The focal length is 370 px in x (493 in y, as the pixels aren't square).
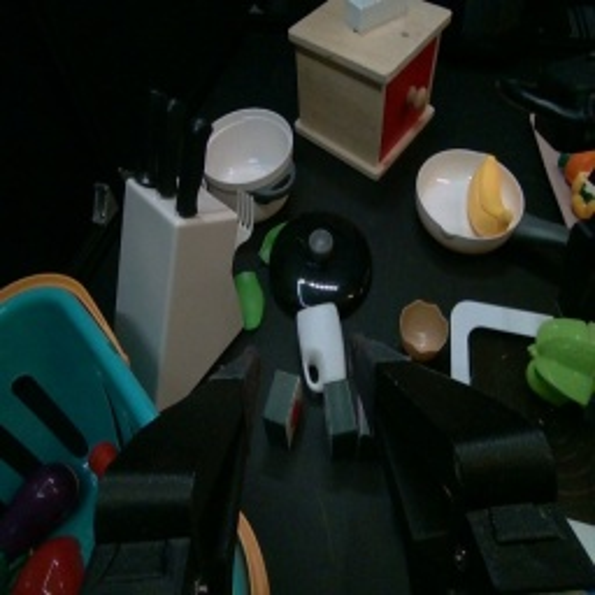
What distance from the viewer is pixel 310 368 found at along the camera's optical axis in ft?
1.141

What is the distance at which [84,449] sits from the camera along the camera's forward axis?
303 mm

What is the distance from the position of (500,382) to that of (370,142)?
28.1 centimetres

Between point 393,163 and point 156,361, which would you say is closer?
point 156,361

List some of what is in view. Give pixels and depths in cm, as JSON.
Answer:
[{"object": "black pan", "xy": [317, 261], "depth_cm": 39.0}, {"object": "teal basket", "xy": [59, 384], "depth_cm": 27.8}]

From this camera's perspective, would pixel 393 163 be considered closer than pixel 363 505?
No

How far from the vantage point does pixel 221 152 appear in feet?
1.587

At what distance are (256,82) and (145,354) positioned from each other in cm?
46.7

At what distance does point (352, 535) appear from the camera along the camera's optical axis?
0.926 feet

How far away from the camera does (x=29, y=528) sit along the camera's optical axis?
26.9 cm

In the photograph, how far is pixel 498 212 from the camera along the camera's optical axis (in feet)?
1.371

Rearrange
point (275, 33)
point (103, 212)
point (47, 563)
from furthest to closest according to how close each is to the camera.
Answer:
point (275, 33), point (103, 212), point (47, 563)

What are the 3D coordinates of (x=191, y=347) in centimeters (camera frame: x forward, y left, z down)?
(31.6, 9.3, 3.1)

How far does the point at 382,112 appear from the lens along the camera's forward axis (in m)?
0.451

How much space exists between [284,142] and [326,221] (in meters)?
0.103

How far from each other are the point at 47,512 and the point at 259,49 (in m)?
0.647

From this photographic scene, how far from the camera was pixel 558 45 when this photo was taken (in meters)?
0.644

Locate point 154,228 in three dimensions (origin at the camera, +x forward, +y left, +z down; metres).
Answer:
(0.270, 0.107, -0.040)
